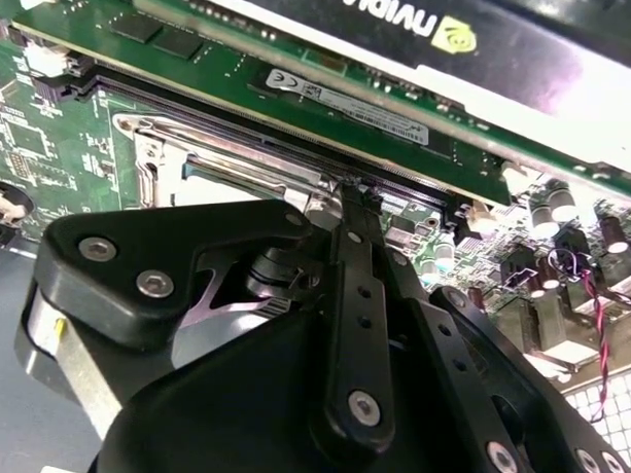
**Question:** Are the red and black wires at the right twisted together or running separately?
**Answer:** They are twisted together.

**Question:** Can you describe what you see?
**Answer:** My black gripper is reaching over a green computer motherboard, with a memory module and an NVIDIA-branded component near the top and capacitors and twisted wires at the right.

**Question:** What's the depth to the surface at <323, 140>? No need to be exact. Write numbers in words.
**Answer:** Four inches

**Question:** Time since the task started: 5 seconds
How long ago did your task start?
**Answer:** 5 seconds ago.

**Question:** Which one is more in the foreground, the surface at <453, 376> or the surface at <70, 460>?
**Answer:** The surface at <453, 376>

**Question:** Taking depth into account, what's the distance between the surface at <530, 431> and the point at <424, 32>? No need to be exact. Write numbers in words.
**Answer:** Three inches

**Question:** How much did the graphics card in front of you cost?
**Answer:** Can't tell from the photo.

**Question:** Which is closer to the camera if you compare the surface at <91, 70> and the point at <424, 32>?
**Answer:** The point at <424, 32>

